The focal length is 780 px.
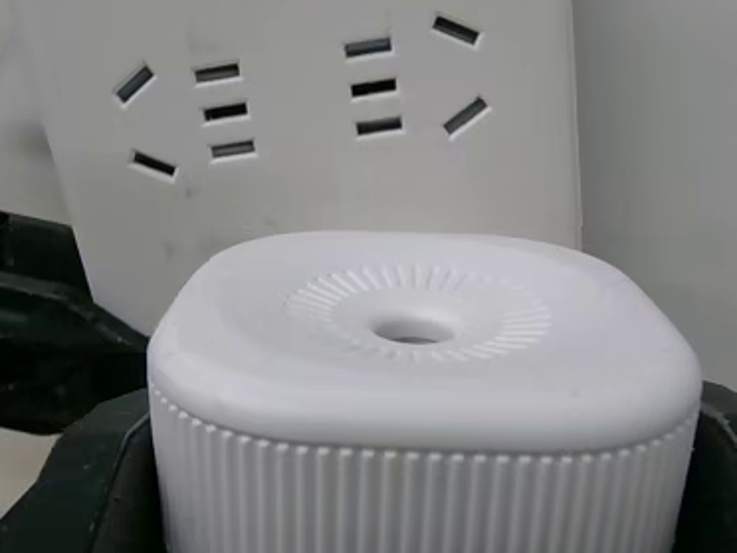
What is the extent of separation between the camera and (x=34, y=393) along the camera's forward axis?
0.399 ft

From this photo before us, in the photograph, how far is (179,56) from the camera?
113 mm

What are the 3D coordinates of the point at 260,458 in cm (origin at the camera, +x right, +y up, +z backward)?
(-0.9, -1.6, -6.6)

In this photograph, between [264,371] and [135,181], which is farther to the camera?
[135,181]

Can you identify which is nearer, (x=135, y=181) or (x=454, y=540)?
(x=454, y=540)

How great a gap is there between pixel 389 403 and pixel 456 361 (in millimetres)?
11

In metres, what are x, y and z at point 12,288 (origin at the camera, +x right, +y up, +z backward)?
(-0.057, -0.002, -0.123)

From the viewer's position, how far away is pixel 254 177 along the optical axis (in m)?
0.12

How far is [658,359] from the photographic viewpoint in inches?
2.90

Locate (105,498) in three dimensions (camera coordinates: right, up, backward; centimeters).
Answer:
(-2.3, -1.9, -6.6)

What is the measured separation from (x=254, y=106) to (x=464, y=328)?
0.05 m

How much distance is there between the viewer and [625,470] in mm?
67

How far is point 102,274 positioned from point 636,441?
9.1cm

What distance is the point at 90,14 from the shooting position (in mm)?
111

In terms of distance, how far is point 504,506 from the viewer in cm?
6.5

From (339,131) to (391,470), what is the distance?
0.06 metres

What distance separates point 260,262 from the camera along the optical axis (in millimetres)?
99

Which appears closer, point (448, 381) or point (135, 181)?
point (448, 381)

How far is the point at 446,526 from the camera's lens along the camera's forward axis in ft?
0.22

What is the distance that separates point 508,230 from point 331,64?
3.7cm
